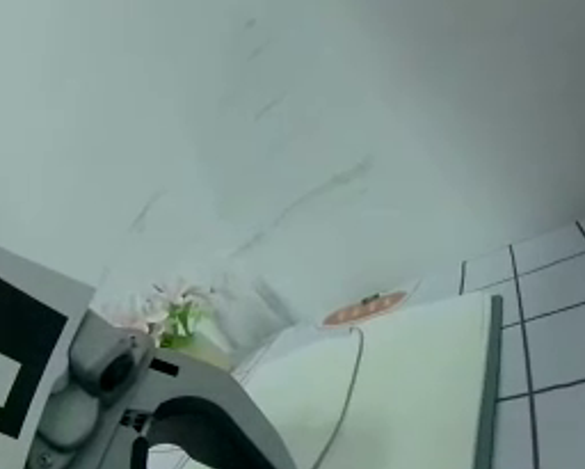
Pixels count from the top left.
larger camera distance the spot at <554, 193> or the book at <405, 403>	the spot at <554, 193>
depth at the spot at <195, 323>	47.4cm
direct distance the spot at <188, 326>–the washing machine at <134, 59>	can't see any washing machine
